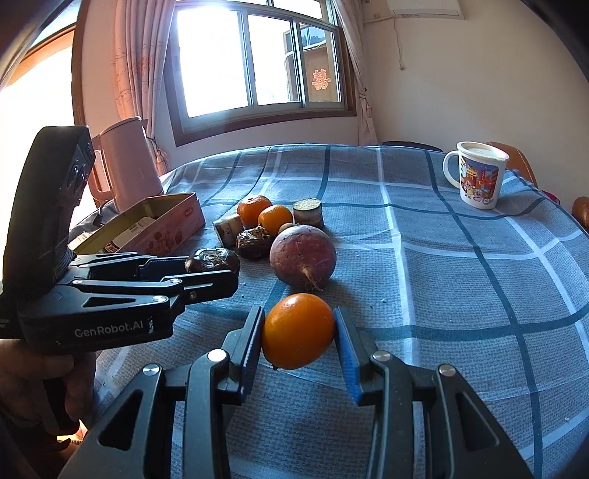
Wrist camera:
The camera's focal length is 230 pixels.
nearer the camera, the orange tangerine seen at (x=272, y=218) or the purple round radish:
purple round radish
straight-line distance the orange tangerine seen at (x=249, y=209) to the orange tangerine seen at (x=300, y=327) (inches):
7.8
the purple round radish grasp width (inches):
2.0
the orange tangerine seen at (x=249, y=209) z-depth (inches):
10.5
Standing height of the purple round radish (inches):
1.8
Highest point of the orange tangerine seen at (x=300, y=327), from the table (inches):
1.9
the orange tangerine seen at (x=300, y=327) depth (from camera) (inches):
3.9
